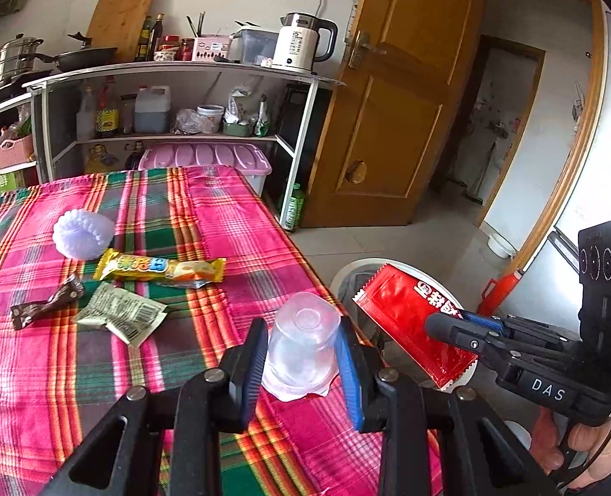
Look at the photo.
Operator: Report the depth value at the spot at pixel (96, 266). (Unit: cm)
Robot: approx. 21.3 centimeters
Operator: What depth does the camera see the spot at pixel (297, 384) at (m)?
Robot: approx. 0.112 meters
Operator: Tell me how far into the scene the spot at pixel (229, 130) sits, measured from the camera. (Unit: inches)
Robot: approx. 42.2 inches
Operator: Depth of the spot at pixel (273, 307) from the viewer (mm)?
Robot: approx. 241 millimeters
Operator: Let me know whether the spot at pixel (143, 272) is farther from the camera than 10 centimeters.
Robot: yes
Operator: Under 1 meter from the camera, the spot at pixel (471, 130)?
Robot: no
